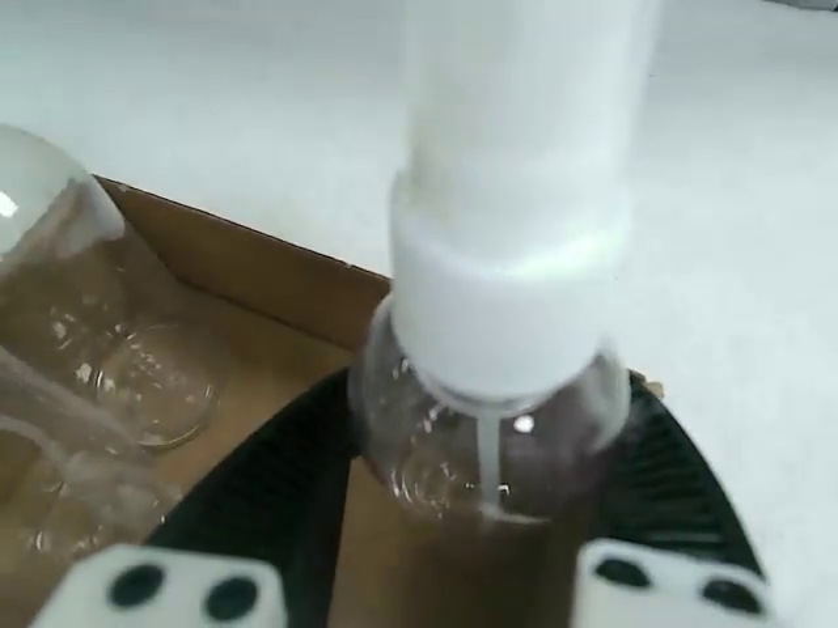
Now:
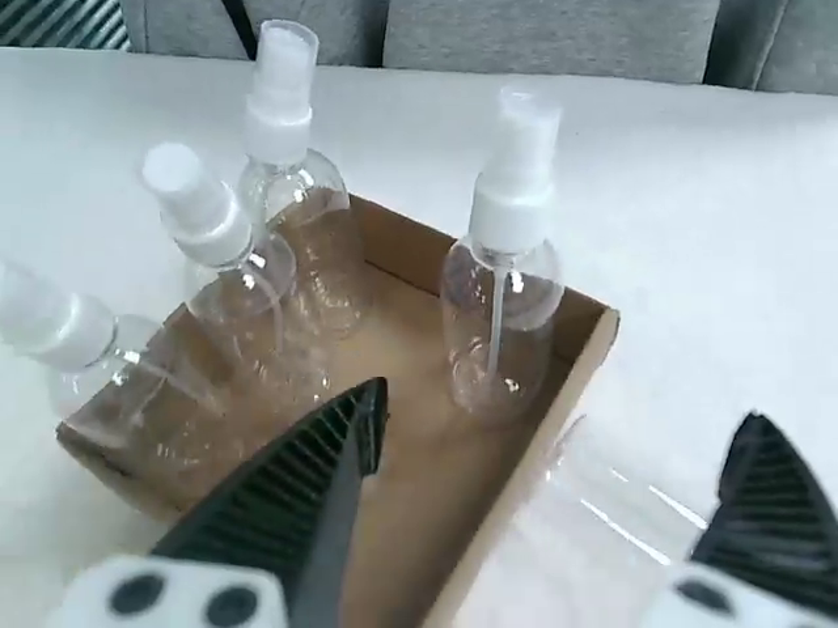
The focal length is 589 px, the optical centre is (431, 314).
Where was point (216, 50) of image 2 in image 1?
out of view
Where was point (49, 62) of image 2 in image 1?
out of view
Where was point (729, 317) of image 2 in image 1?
out of view
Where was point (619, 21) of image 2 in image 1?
out of view
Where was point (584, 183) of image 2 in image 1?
[641, 152]
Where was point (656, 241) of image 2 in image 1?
[747, 250]
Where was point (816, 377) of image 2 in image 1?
out of view
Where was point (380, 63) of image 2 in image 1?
out of view
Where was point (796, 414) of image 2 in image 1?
out of view
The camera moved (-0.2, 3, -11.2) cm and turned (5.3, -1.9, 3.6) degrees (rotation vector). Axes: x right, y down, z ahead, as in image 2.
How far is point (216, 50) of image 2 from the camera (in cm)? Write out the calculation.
Match in image 1: out of view, so can't triangulate
Depth by eye ≈ 45.1 cm
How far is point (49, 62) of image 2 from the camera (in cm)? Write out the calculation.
Match in image 1: out of view, so can't triangulate
Depth by eye ≈ 47.5 cm
